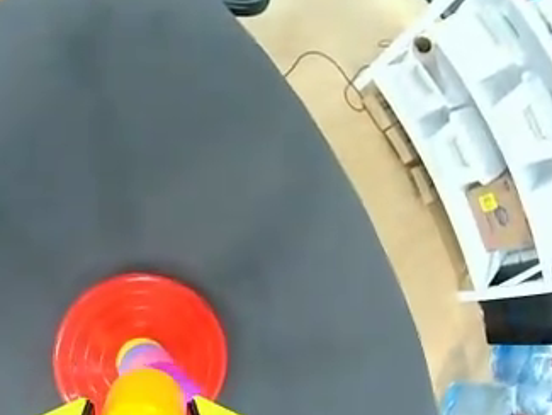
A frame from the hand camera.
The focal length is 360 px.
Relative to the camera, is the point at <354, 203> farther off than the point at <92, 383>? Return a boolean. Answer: true
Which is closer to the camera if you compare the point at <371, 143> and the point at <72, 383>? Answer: the point at <72, 383>
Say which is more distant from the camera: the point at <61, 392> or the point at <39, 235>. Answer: the point at <39, 235>
